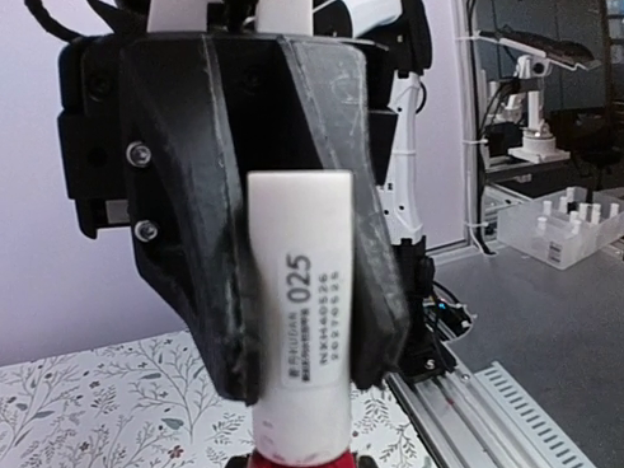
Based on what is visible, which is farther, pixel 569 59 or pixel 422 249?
pixel 569 59

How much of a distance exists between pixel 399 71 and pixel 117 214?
37.6 cm

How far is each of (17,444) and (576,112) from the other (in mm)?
4513

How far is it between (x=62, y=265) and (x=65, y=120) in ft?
2.09

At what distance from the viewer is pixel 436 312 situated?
596 millimetres

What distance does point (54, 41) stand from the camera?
1.723 ft

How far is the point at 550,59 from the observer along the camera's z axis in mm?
592

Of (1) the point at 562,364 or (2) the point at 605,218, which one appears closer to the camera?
(1) the point at 562,364

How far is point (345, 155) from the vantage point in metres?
0.08

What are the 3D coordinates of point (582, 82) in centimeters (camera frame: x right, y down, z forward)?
(259.5, -147.9, 344.7)

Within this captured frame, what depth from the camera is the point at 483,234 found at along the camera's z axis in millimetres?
791

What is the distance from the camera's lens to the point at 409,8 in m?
0.40

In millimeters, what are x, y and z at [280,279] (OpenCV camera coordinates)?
(-4, 6, 57)

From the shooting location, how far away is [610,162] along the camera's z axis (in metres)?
2.79

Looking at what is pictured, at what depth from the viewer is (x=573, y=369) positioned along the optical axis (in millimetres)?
444

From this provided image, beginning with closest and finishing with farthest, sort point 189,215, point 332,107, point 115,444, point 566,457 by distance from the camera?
point 189,215, point 332,107, point 566,457, point 115,444

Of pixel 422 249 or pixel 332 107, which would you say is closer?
pixel 332 107

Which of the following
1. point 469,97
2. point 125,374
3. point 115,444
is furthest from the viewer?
point 469,97

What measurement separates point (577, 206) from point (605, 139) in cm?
302.3

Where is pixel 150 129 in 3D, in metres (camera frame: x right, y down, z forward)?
(-0.030, -0.020, 0.077)

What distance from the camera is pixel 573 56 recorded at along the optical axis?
1.938 feet

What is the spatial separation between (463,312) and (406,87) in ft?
1.08

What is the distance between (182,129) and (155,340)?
25.25 inches
